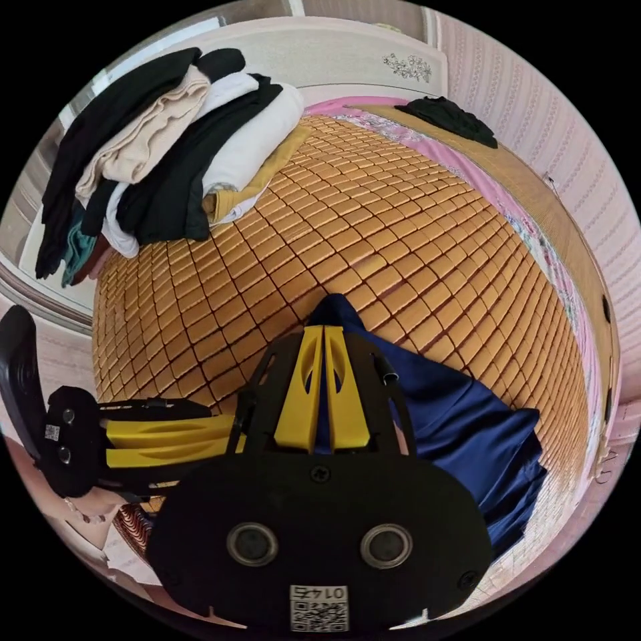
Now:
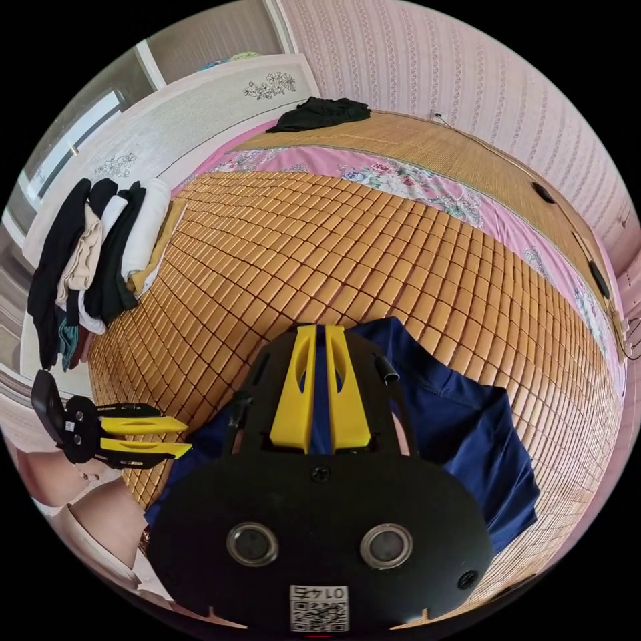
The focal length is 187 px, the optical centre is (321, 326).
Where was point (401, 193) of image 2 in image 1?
[545, 272]
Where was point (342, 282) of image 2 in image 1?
[513, 354]
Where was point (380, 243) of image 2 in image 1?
[536, 324]
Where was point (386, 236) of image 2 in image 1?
[539, 318]
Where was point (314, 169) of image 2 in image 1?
[477, 188]
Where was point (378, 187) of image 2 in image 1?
[531, 252]
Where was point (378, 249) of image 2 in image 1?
[534, 330]
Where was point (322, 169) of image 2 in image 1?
[485, 194]
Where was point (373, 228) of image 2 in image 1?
[533, 302]
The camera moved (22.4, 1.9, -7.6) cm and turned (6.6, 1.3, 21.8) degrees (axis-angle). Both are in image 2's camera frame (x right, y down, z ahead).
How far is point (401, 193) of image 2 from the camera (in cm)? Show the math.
In image 1: (545, 272)
Lens distortion: too large to triangulate
Estimated depth ≈ 30.5 cm
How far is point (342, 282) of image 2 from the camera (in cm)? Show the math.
In image 1: (513, 354)
Lens distortion: too large to triangulate
Estimated depth ≈ 25.0 cm
